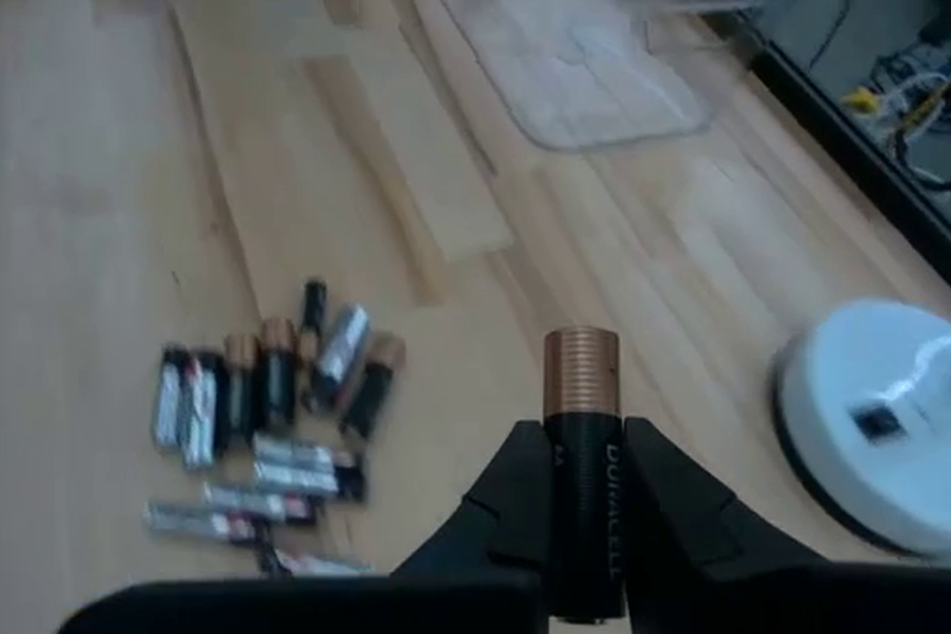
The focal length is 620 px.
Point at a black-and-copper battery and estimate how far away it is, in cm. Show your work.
Position in the image: (386, 354)
Endpoints: (351, 449), (393, 336)
Span in the image = √((393 − 351)² + (449 − 336)²) = 121 px
Actual span ≈ 5.2 cm
Depth = focal length × actual span / span in the image = 620 × 5.2 / 121 = 26.6 cm
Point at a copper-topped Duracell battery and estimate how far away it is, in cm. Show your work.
Position in the image: (581, 422)
Endpoints: (581, 328), (584, 621)
Span in the image = √((584 − 581)² + (621 − 328)²) = 293 px
Actual span ≈ 4.8 cm
Depth = focal length × actual span / span in the image = 620 × 4.8 / 293 = 10.2 cm
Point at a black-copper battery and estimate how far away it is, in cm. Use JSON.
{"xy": [277, 401], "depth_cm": 24.5}
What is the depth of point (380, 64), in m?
0.39
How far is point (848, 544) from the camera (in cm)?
26.8
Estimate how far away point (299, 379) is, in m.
0.26
